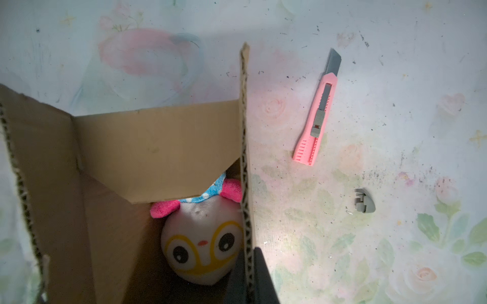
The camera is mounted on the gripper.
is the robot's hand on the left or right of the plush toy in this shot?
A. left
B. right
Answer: B
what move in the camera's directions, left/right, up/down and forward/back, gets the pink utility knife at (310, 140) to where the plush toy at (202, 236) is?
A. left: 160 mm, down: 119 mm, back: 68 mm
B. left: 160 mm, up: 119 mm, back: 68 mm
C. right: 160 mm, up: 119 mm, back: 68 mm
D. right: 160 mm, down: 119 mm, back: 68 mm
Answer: A
